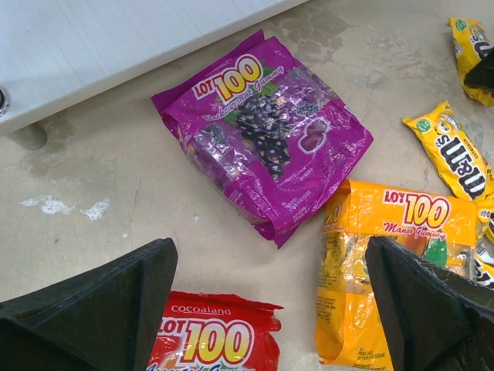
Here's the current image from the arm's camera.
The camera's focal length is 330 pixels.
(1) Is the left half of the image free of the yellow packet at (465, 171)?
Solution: yes
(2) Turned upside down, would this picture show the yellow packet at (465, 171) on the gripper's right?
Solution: no
